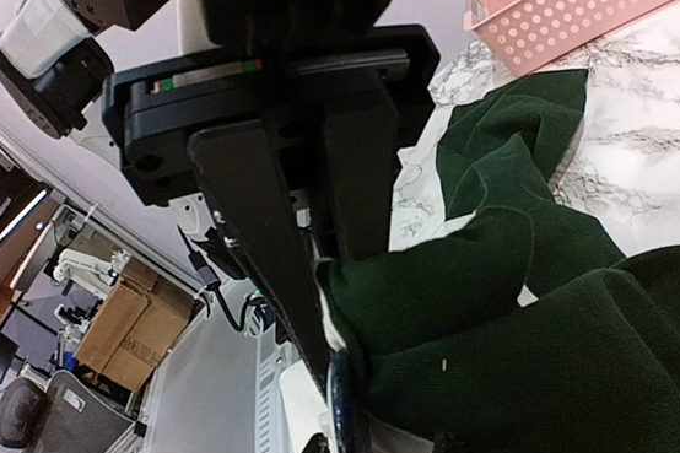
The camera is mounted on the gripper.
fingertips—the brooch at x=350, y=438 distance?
18mm
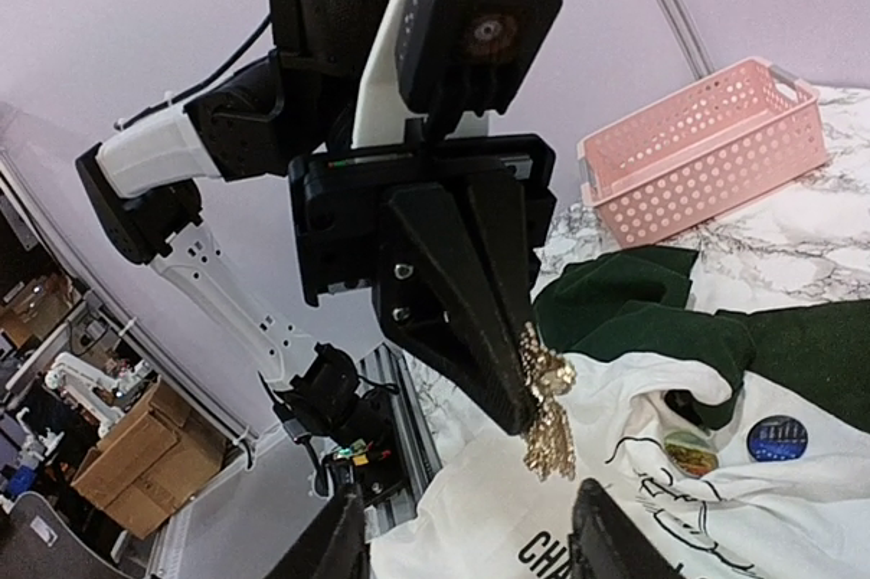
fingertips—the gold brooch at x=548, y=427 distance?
34mm
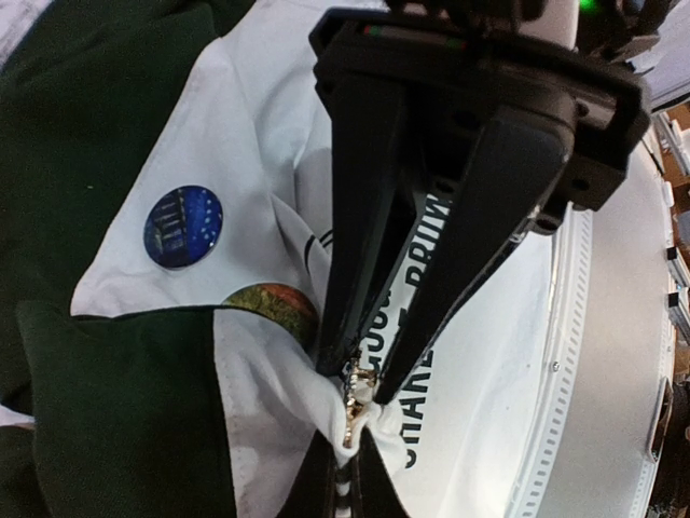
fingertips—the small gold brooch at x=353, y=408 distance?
14mm
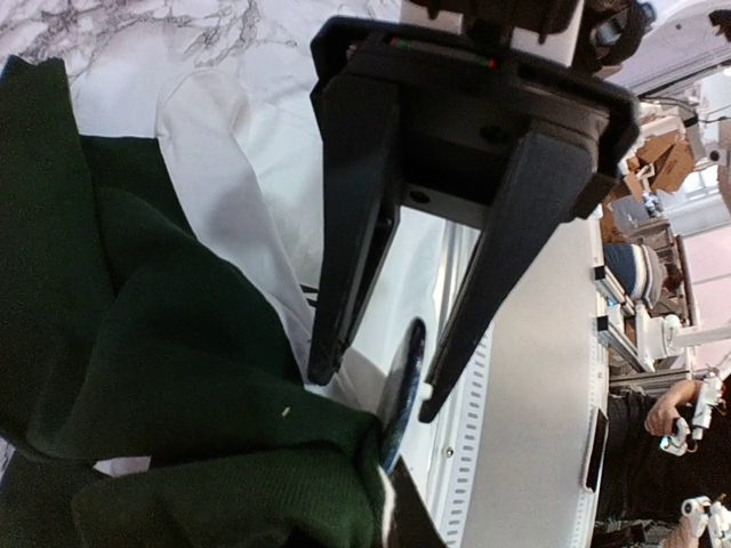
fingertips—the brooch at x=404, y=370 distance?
30mm
